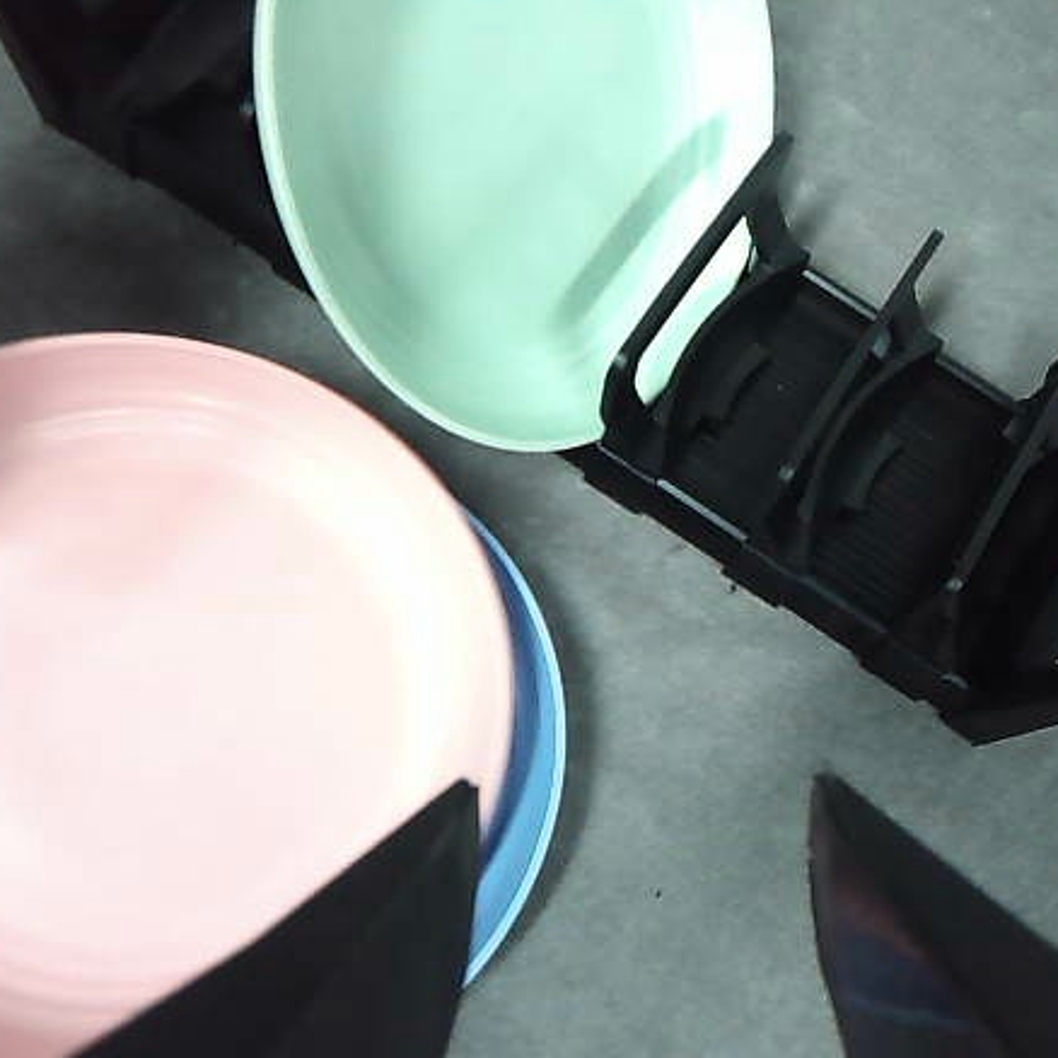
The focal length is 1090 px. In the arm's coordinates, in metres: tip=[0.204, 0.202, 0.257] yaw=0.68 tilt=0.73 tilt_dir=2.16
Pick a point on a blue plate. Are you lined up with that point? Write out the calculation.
Blue plate: pixel (525, 774)
Where the gripper would land if lowered straight down: (572, 908)
Offset right in the picture: about -0.016 m
Offset up in the picture: about 0.037 m
Picture right, in the arm's axes = (cos(yaw), sin(yaw)) = (cos(0.68), sin(0.68)) = (0.778, 0.629)
Picture up, in the arm's axes = (-sin(yaw), cos(yaw)) = (-0.629, 0.778)
Move = offset right * picture right + offset up * picture up = -0.016 * (0.778, 0.629) + 0.037 * (-0.629, 0.778) = (-0.036, 0.019) m
Goal = tip + move = (0.204, 0.202) + (-0.036, 0.019) = (0.168, 0.221) m
Distance to move = sqrt((-0.036)^2 + 0.019^2) = 0.041 m
Lined up (within 0.02 m)? 0.041 >= 0.02, so no
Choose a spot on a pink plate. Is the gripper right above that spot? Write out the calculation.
Pink plate: pixel (163, 677)
Where the gripper would land if lowered straight down: (572, 908)
Offset right in the picture: about -0.122 m
Offset up in the picture: about 0.060 m
Picture right, in the arm's axes = (cos(yaw), sin(yaw)) = (cos(0.68), sin(0.68)) = (0.778, 0.629)
Picture up, in the arm's axes = (-sin(yaw), cos(yaw)) = (-0.629, 0.778)
Move = offset right * picture right + offset up * picture up = -0.122 * (0.778, 0.629) + 0.060 * (-0.629, 0.778) = (-0.133, -0.030) m
Goal = tip + move = (0.204, 0.202) + (-0.133, -0.030) = (0.071, 0.172) m
Distance to move = sqrt((-0.133)^2 + (-0.030)^2) = 0.136 m
Lined up (within 0.02 m)? 0.136 >= 0.02, so no
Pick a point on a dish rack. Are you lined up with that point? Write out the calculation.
Dish rack: pixel (938, 508)
Where the gripper would land if lowered straight down: (572, 908)
Offset right in the picture: about 0.127 m
Offset up in the picture: about 0.139 m
Picture right, in the arm's axes = (cos(yaw), sin(yaw)) = (cos(0.68), sin(0.68)) = (0.778, 0.629)
Picture up, in the arm's axes = (-sin(yaw), cos(yaw)) = (-0.629, 0.778)
Move = offset right * picture right + offset up * picture up = 0.127 * (0.778, 0.629) + 0.139 * (-0.629, 0.778) = (0.011, 0.188) m
Goal = tip + move = (0.204, 0.202) + (0.011, 0.188) = (0.215, 0.390) m
Distance to move = sqrt(0.011^2 + 0.188^2) = 0.188 m
Lined up (within 0.02 m)? 0.188 >= 0.02, so no
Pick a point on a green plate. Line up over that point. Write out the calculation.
Green plate: pixel (506, 192)
Where the gripper would land if lowered straight down: (572, 908)
Offset right in the picture: about -0.031 m
Offset up in the picture: about 0.210 m
Picture right, in the arm's axes = (cos(yaw), sin(yaw)) = (cos(0.68), sin(0.68)) = (0.778, 0.629)
Picture up, in the arm's axes = (-sin(yaw), cos(yaw)) = (-0.629, 0.778)
Move = offset right * picture right + offset up * picture up = -0.031 * (0.778, 0.629) + 0.210 * (-0.629, 0.778) = (-0.156, 0.144) m
Goal = tip + move = (0.204, 0.202) + (-0.156, 0.144) = (0.048, 0.346) m
Distance to move = sqrt((-0.156)^2 + 0.144^2) = 0.212 m
Lined up to begin with (within 0.02 m)? 0.212 >= 0.02, so no
